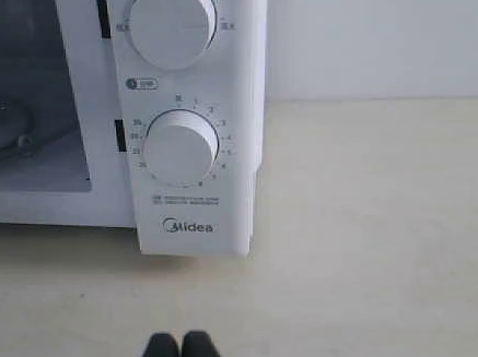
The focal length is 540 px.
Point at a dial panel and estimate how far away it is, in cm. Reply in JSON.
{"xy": [183, 150], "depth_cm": 32.3}
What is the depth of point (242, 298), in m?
0.383
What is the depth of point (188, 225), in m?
0.375
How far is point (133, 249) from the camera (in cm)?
43.8
